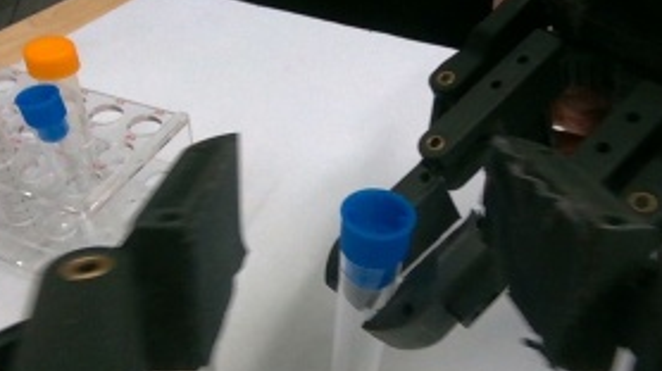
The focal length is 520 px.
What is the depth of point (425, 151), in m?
0.144
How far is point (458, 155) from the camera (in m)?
0.144
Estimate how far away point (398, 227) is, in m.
0.122
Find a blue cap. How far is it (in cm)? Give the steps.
Pixel: (36, 101)
Opposite edges: (32, 85), (58, 138)
Size in pixels = √((58 − 32)² + (138 − 85)²) = 59 px
Physical size ≈ 2.3 cm
Distance from the camera = focal length × physical size / size in pixels = 520 × 2.3 / 59 = 20.3 cm
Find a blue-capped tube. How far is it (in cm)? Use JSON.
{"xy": [377, 212], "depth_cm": 12.4}
